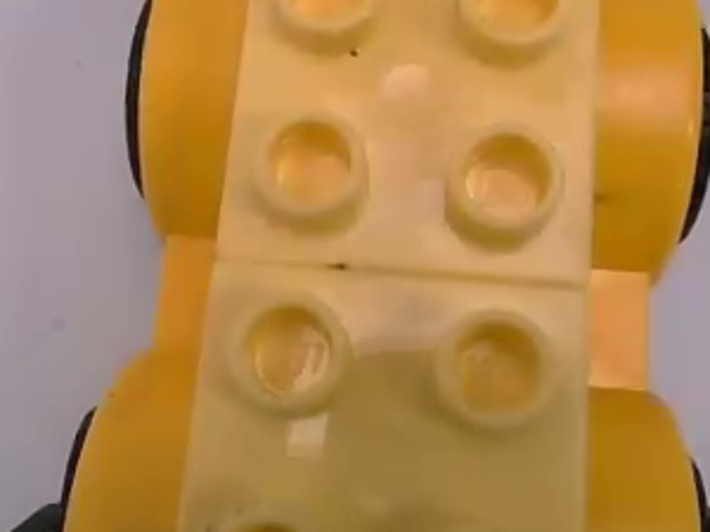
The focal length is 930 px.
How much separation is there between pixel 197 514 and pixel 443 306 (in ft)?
0.081

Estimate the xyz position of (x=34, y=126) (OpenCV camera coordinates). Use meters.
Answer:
(-0.042, -0.019, 0.122)

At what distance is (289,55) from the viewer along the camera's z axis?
78 millimetres

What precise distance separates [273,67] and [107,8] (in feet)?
0.186

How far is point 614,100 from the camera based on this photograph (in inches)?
3.25

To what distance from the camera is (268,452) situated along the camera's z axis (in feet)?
0.235

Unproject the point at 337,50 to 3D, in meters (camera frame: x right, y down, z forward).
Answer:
(-0.002, -0.018, 0.078)

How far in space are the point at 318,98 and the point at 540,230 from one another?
21 millimetres

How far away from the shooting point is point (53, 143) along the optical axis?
12.1 cm

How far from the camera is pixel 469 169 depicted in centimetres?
7.5

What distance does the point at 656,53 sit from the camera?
0.273 ft

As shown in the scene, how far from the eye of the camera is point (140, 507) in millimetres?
77

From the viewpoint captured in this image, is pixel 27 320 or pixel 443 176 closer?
pixel 443 176

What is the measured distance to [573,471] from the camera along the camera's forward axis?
70mm

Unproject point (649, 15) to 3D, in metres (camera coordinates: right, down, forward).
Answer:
(0.027, -0.023, 0.085)

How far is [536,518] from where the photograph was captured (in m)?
0.070

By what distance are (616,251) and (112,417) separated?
4.9 cm

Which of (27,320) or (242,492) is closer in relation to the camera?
(242,492)

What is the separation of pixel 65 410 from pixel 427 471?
6.0 centimetres

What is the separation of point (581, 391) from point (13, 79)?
0.291 feet
